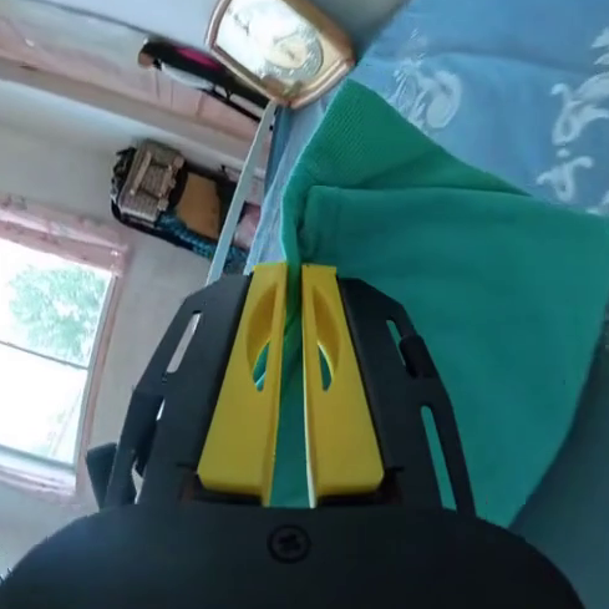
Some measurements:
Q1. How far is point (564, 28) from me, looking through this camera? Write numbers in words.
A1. One foot.

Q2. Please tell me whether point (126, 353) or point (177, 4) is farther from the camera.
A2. Point (126, 353).

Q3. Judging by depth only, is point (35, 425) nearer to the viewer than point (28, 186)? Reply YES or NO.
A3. NO.

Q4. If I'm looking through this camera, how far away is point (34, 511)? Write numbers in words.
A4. Eleven feet.

